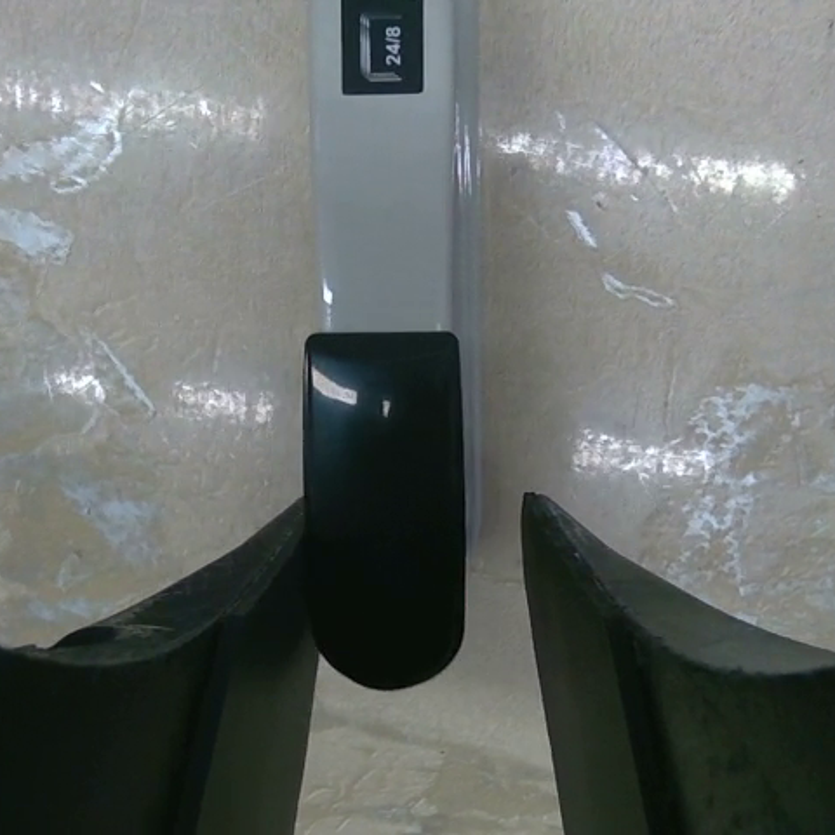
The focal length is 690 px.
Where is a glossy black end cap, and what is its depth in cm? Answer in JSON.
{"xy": [381, 392], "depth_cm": 11.2}
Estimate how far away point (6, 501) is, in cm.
17.9
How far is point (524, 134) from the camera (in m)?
0.15
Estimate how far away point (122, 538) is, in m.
0.18
